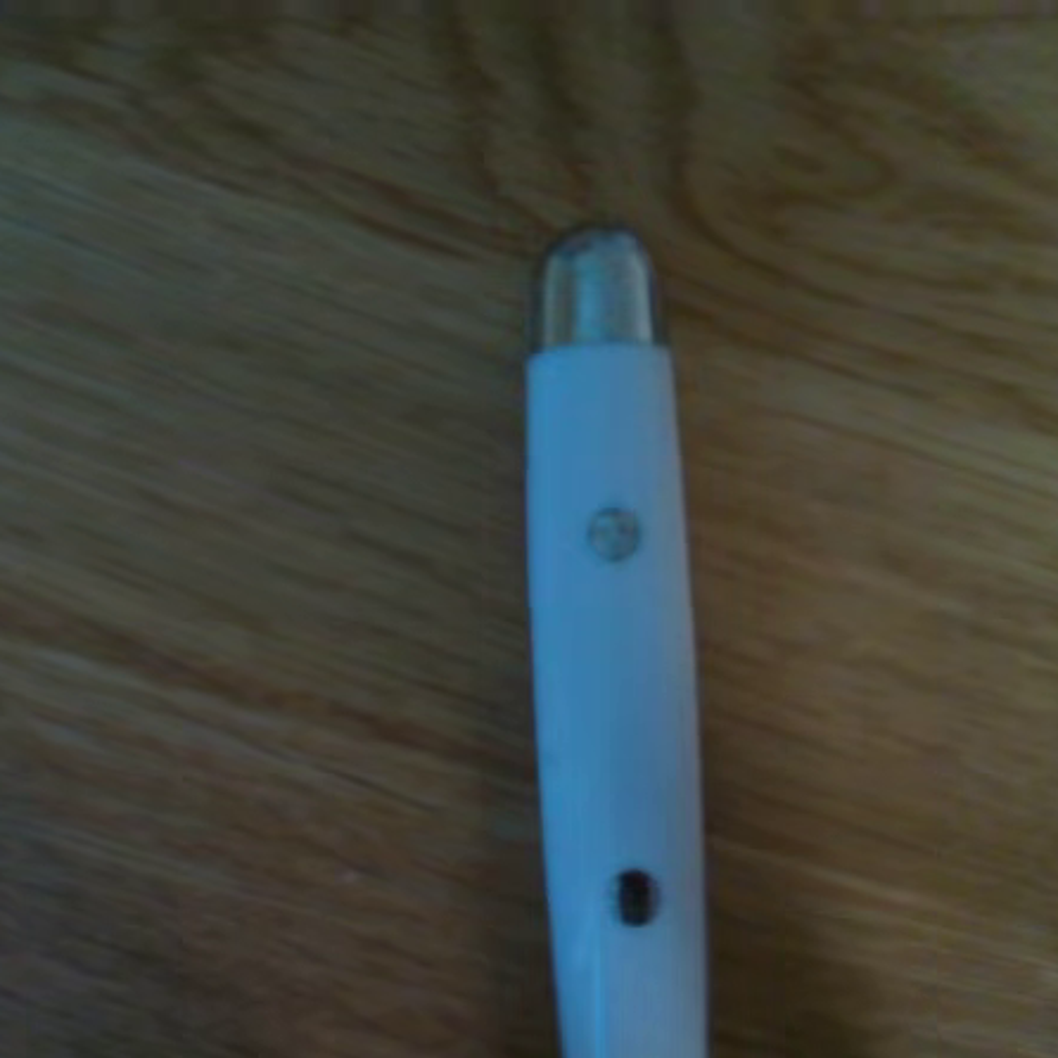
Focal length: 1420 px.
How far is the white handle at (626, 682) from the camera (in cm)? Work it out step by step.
Physical span ≈ 1.6 cm
Edges: (532, 687), (695, 680)
Apparent span = sqrt((695 - 532)^2 + (687 - 680)^2) = 163 px
Depth = focal length * physical span / apparent span = 1420 * 1.6 / 163 = 13.9 cm
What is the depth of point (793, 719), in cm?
15.4
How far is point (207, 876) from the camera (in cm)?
15.2
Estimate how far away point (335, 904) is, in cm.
15.2
